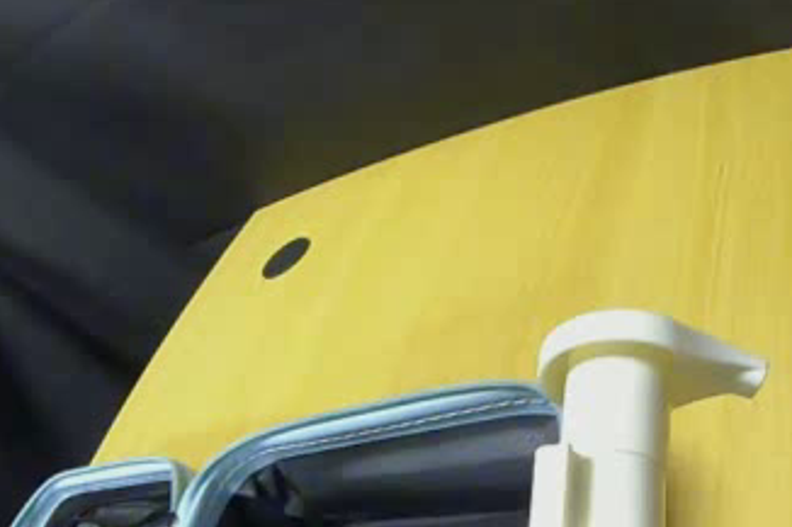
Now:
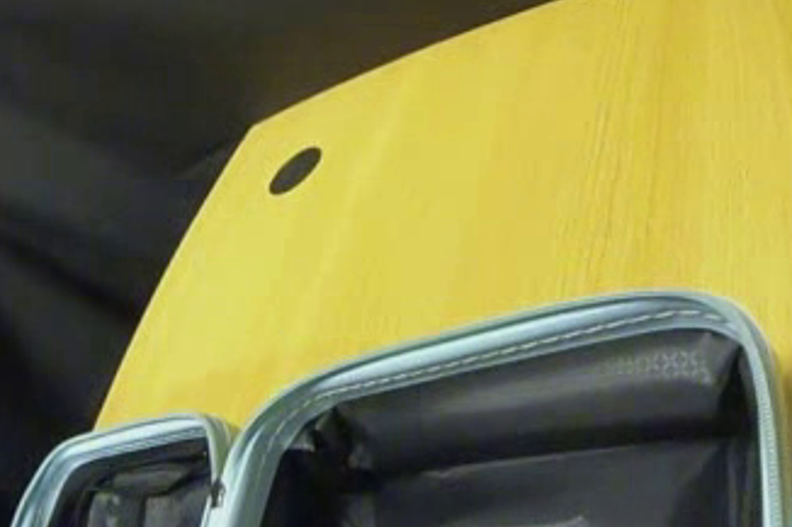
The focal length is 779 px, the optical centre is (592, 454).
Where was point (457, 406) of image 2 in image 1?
[380, 468]
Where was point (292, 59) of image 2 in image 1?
[294, 151]
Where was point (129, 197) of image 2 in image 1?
[139, 266]
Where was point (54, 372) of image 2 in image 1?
[56, 418]
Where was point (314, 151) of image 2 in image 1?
[304, 241]
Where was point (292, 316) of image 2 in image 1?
[266, 390]
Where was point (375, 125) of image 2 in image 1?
[358, 220]
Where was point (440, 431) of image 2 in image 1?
[364, 488]
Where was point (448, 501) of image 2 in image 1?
out of view
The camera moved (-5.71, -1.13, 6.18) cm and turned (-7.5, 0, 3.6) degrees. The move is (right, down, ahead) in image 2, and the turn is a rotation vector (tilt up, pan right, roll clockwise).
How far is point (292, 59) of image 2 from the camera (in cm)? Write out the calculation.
Match in image 1: (294, 151)
Lens distortion: too large to triangulate
Depth by eye ≈ 58.8 cm
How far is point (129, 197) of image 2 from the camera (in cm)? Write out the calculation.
Match in image 1: (139, 266)
Lens distortion: too large to triangulate
Depth by eye ≈ 74.4 cm
